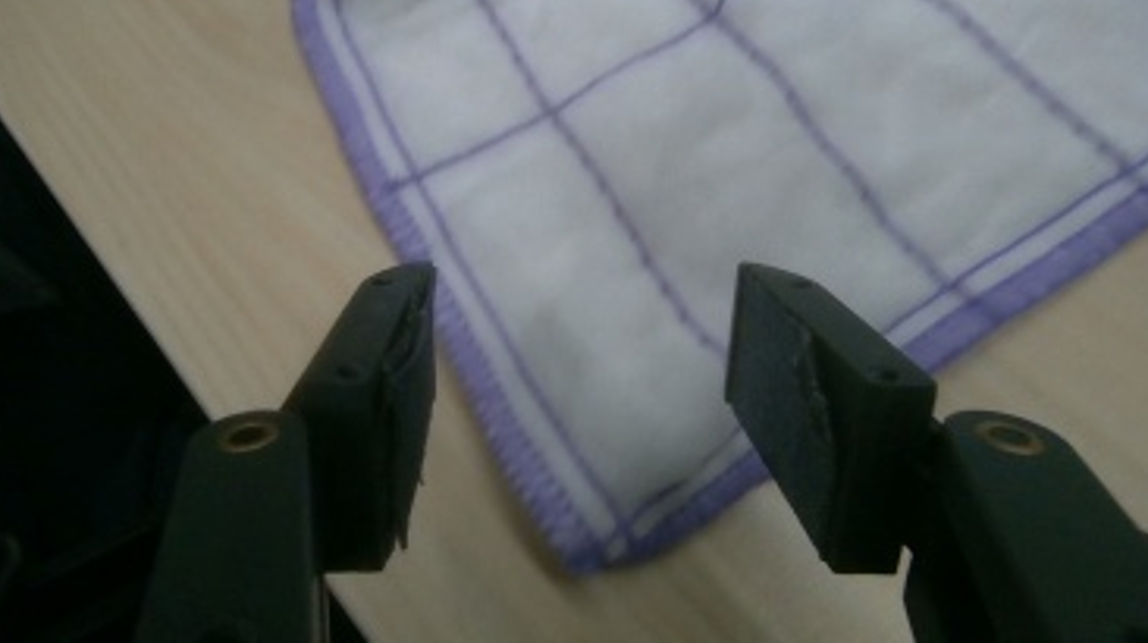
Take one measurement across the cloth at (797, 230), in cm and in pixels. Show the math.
Physical size ~ 15.1 cm
Edges: (387, 230), (1140, 230)
Size in pixels = 1140 - 387 = 753 px
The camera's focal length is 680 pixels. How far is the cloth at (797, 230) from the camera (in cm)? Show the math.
Depth = focal length * physical size / size in pixels = 680 * 15.1 / 753 = 13.6 cm
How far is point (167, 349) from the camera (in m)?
0.137
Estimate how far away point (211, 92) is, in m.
0.163
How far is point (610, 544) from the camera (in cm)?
11.6
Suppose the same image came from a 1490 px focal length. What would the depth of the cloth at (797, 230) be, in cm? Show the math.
Depth = focal length * physical size / size in pixels = 1490 * 15.1 / 753 = 29.9 cm
